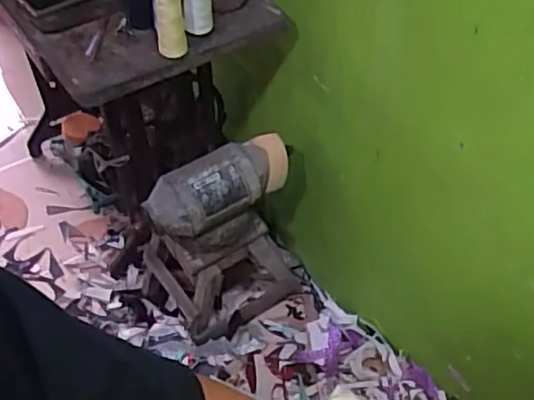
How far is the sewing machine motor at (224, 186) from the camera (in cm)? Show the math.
Edges: (149, 221), (287, 153)
Actual size ≈ 29.7 cm
Size in pixels = √((287 − 149)² + (221 − 153)²) = 154 px
Focal length ≈ 630 px
Depth = focal length × actual size ÷ size in pixels = 630 × 29.7 ÷ 154 = 121.5 cm
